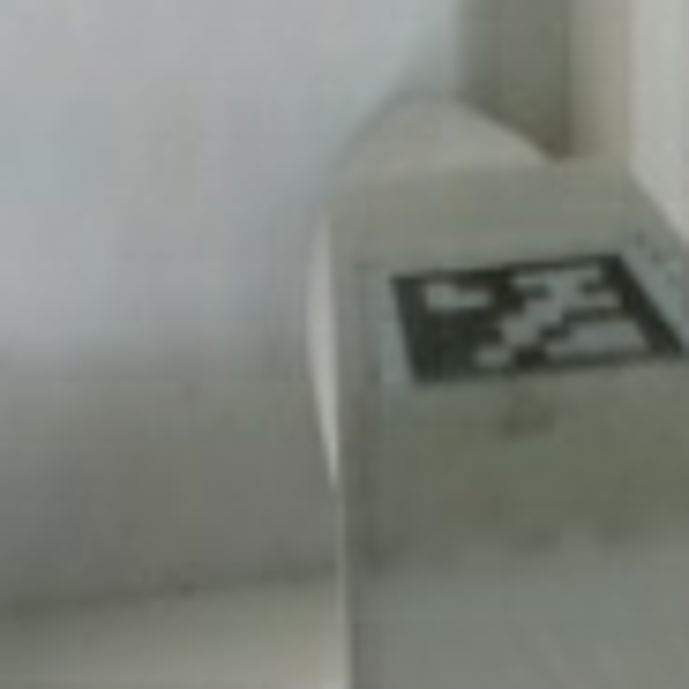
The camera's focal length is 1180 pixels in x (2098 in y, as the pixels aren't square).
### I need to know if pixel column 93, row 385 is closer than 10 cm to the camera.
No.

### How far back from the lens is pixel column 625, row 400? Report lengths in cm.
7.7 cm.

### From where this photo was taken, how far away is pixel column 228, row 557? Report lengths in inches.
6.2 in.

